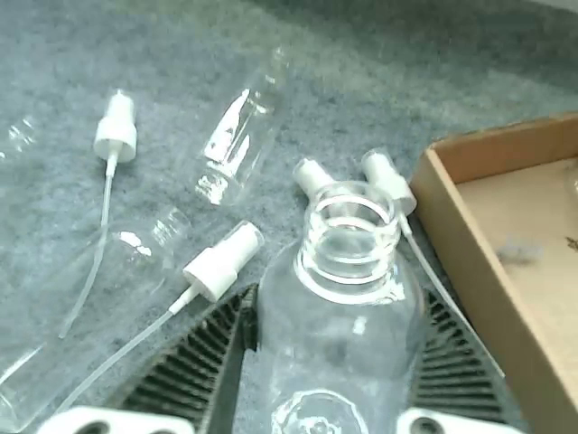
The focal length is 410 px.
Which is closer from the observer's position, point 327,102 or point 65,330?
point 65,330

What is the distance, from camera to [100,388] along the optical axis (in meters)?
0.185

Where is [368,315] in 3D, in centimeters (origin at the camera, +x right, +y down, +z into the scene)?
(1.8, 2.5, 10.3)

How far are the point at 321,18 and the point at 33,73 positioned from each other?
0.215 metres

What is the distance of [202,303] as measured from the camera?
207 millimetres

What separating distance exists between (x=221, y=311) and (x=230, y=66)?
229 millimetres

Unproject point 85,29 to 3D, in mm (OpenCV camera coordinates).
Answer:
(-161, -141, 306)

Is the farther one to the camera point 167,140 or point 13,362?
point 167,140

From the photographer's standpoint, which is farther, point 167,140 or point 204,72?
point 204,72

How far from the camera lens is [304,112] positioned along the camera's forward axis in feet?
0.907

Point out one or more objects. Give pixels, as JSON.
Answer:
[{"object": "clear uncapped bottle", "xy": [348, 271]}]

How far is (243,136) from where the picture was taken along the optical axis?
26.2cm

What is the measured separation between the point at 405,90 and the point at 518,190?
0.337 ft

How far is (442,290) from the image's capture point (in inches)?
7.87

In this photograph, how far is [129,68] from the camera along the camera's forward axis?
0.288 m

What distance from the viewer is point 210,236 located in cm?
22.6

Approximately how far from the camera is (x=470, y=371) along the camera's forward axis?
3.55 inches

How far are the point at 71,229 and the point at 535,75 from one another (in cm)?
33.2
